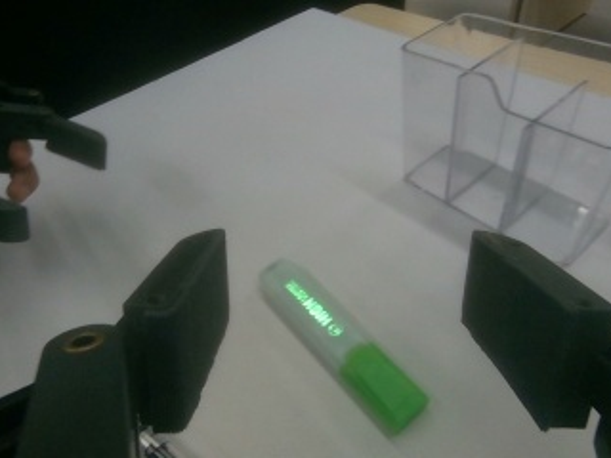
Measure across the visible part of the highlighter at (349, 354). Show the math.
Actual span ≈ 11.8 cm
Opposite edges: (267, 267), (411, 419)
Apparent span = √((411 − 267)² + (419 − 267)²) = 209 px
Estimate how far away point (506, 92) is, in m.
0.26
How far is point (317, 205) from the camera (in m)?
0.31
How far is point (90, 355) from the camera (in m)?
0.06
